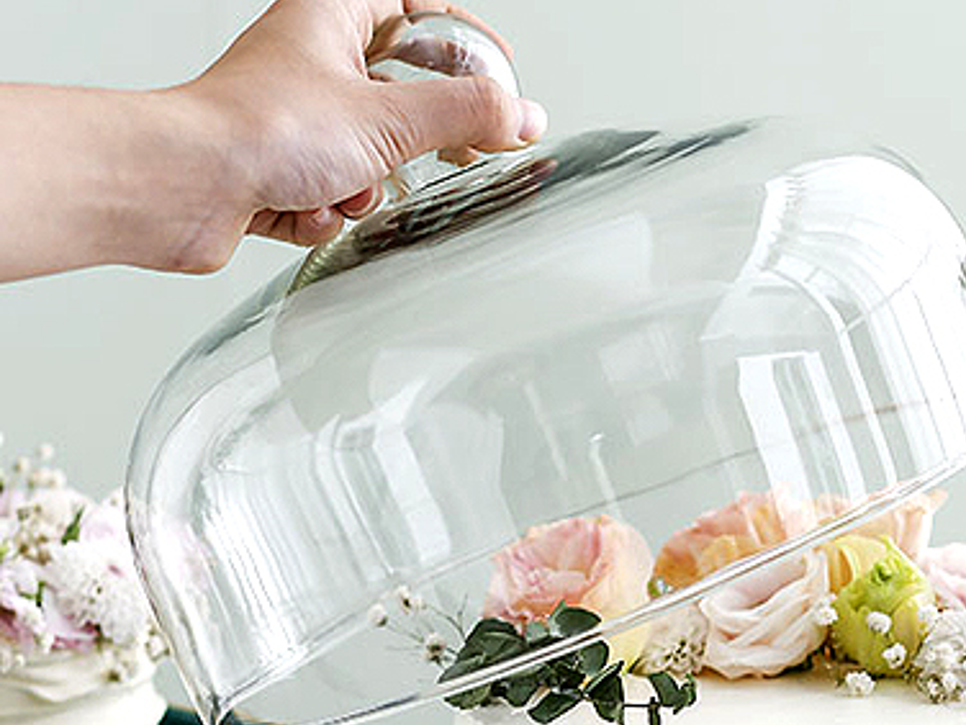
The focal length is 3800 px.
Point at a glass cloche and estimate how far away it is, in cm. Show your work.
Pixel: (553, 397)
Endpoints: (145, 559), (962, 242)
Size in pixels = √((962 - 145)² + (559 - 242)²) = 876 px
Physical size ≈ 24.7 cm
Distance = focal length × physical size / size in pixels = 3800 × 24.7 / 876 = 107.1 cm
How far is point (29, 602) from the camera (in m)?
1.386
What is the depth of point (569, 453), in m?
1.045
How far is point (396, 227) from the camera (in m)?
1.110
